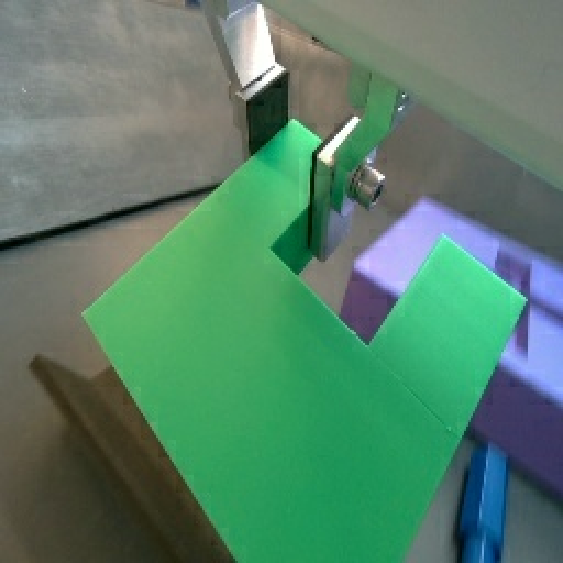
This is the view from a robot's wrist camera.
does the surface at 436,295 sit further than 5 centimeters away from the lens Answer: yes
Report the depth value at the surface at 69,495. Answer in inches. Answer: ~6.7 inches
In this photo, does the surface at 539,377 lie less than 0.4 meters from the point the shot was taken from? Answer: yes
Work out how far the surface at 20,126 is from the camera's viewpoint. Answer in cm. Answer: ~31.0 centimeters
